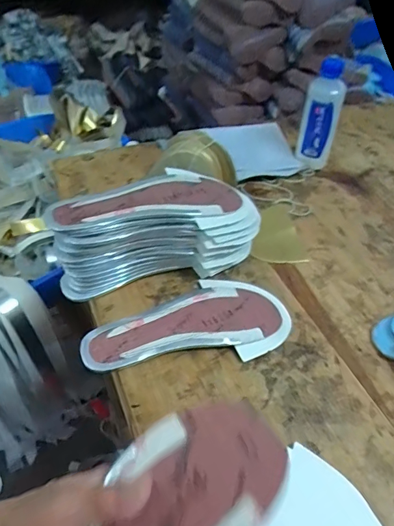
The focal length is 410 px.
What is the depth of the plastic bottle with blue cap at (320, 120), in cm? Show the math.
Edge pixels: (337, 56), (306, 166)
Actual span: about 18.8 cm
Span in the image = sqrt((337 - 306)^2 + (166 - 56)^2) = 114 px
Depth = focal length * actual span / span in the image = 410 * 18.8 / 114 = 67.6 cm
